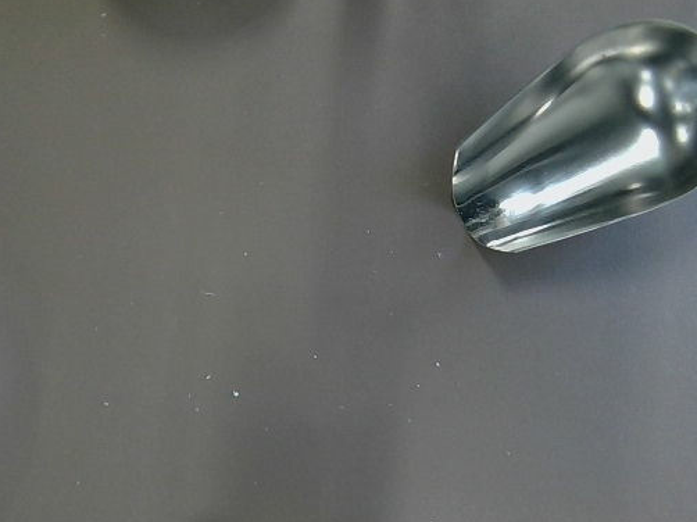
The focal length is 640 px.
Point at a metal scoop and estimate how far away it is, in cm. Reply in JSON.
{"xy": [596, 138], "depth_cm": 34.3}
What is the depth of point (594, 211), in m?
0.342
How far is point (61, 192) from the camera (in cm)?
40.7
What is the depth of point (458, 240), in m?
0.373
